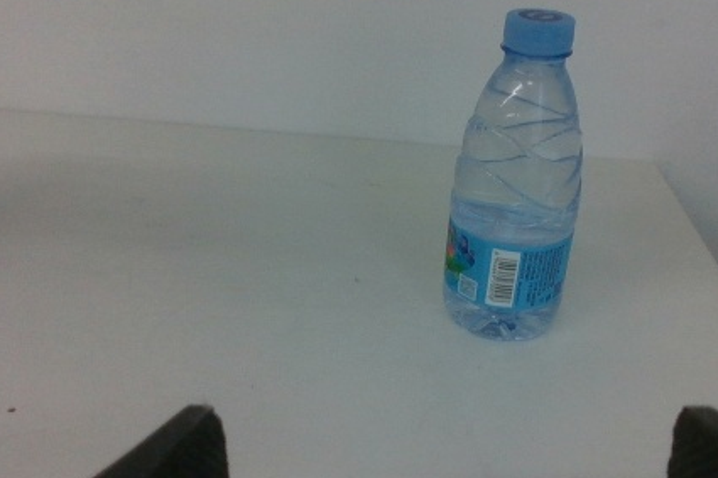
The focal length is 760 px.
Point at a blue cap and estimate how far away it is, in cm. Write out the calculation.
Position in the image: (538, 32)
Endpoints: (504, 29), (573, 36)
Span in pixels = √((573 − 504)² + (36 − 29)²) = 69 px
True span ≈ 3.2 cm
Distance from the camera = focal length × true span ÷ span in pixels = 760 × 3.2 ÷ 69 = 35.2 cm
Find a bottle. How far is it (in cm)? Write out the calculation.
Position in the image: (516, 198)
Endpoints: (496, 338), (540, 9)
Span in pixels = √((540 − 496)² + (338 − 9)²) = 332 px
True span ≈ 16.8 cm
Distance from the camera = focal length × true span ÷ span in pixels = 760 × 16.8 ÷ 332 = 38.5 cm
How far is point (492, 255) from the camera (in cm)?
38.7
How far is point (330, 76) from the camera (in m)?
0.620
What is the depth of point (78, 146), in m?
0.575
